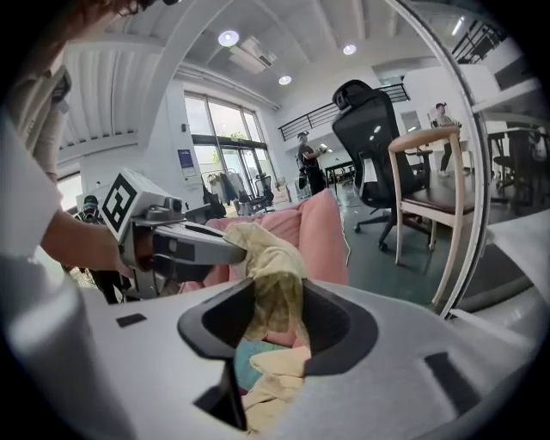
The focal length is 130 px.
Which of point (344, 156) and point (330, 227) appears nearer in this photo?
point (330, 227)

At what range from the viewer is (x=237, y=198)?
10.815ft

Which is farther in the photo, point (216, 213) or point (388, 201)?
point (216, 213)

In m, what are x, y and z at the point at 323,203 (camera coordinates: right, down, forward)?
(0.135, -0.036, 0.355)

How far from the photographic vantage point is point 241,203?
11.753 ft

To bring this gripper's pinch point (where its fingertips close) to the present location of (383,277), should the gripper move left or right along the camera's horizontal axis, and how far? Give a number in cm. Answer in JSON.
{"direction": "right", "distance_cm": 62.1}

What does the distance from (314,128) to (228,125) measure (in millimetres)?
3807

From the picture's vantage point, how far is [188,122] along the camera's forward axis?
2520 millimetres

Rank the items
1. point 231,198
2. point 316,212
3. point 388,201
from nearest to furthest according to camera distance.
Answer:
1. point 316,212
2. point 388,201
3. point 231,198

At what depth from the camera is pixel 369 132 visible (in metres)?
0.63

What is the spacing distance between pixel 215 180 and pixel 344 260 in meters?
3.39

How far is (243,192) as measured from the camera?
11.218 feet

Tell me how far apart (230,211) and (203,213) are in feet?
4.03

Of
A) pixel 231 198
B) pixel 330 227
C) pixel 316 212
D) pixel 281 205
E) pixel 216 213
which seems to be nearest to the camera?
pixel 330 227

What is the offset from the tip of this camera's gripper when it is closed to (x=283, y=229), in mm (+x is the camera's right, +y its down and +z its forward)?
(32, -7, 346)

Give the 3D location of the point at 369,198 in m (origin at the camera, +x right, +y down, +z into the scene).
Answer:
(0.671, -0.129, 0.812)

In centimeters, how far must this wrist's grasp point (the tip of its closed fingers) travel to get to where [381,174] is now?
93.9

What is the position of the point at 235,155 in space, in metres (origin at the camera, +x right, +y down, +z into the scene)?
(-1.426, -2.157, 4.227)

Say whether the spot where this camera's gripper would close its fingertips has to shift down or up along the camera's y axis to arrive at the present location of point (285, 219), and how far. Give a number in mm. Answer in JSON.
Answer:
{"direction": "up", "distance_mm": 40}

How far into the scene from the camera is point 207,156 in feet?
10.80

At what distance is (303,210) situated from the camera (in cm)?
43.0

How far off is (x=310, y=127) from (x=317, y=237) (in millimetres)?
6629

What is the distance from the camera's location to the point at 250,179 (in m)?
4.60

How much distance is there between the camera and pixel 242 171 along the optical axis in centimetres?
439.2

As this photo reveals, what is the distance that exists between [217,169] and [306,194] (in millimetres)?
3127

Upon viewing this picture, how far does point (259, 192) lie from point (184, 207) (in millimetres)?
1928
